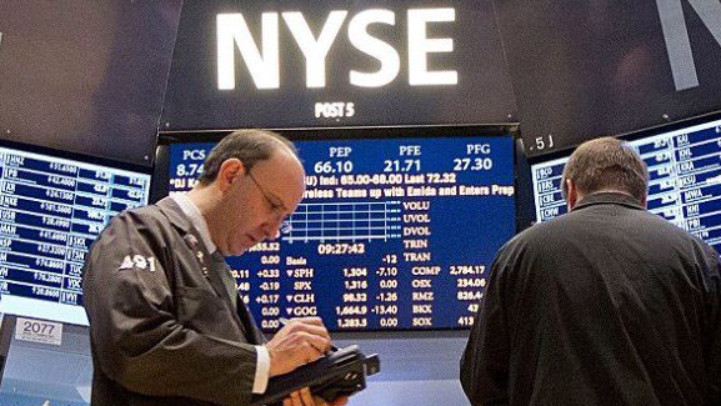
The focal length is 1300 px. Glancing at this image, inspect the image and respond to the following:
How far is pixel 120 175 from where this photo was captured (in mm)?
6449

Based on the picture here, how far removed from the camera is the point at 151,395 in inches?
119

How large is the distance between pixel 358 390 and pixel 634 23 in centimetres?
344

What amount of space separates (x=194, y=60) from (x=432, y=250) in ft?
5.22

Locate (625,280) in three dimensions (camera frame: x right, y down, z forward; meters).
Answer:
(0.65, 0.19, 3.18)

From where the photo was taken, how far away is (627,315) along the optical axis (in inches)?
124

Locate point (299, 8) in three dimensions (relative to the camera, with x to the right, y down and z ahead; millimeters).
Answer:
(-313, -997, 6609)

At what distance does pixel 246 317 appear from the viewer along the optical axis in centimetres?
344

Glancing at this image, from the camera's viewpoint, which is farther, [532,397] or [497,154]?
[497,154]

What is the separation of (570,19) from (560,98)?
401mm

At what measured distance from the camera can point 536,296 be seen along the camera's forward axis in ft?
10.7

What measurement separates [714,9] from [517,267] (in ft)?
10.2

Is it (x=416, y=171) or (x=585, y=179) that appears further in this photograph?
(x=416, y=171)

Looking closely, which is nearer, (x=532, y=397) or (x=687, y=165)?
(x=532, y=397)

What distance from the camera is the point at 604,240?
3.26 m

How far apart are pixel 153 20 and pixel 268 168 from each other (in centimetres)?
339

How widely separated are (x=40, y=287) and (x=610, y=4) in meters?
3.03

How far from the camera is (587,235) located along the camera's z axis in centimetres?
328

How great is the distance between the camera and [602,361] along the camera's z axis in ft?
10.2

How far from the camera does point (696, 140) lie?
596cm

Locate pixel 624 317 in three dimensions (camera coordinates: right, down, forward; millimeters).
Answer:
(640, 279, 3145)
